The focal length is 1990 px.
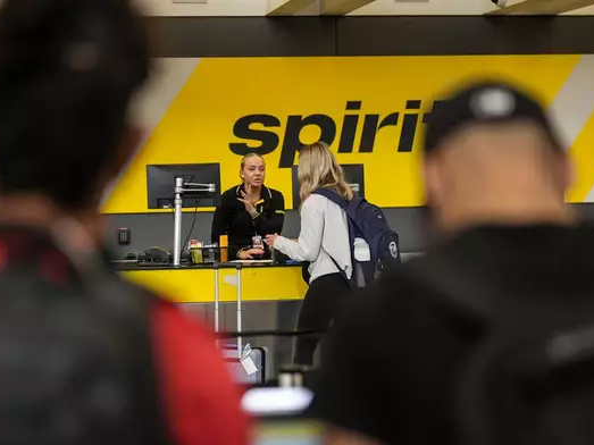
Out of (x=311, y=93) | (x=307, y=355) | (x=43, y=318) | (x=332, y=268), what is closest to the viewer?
(x=43, y=318)

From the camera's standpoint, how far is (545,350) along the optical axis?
2098mm

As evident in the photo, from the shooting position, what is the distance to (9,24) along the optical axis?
1.80 meters

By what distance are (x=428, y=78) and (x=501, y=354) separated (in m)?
15.9

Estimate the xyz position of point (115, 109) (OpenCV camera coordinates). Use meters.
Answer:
(-0.16, -0.10, 1.80)

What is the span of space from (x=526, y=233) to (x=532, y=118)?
159mm

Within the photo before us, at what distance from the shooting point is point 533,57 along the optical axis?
60.3 ft

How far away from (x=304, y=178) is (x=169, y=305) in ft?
28.8

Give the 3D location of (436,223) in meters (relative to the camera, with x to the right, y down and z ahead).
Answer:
(0.17, 0.00, 2.36)

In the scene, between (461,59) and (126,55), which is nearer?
(126,55)

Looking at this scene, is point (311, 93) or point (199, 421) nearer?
point (199, 421)

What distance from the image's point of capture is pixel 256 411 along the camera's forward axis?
419cm

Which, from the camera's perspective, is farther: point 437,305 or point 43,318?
point 437,305

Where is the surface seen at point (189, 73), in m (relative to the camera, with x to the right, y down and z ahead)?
(-0.94, -1.31, 17.44)

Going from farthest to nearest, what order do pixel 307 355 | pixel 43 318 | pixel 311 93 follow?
pixel 311 93 → pixel 307 355 → pixel 43 318

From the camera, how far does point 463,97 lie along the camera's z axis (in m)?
2.30

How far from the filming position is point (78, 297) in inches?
67.8

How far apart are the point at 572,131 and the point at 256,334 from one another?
46.1 ft

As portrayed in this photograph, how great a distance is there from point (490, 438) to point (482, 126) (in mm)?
376

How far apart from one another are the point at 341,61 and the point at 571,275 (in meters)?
15.6

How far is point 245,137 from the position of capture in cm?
1739

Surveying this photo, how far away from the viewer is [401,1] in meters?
18.2

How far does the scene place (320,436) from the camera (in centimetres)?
236
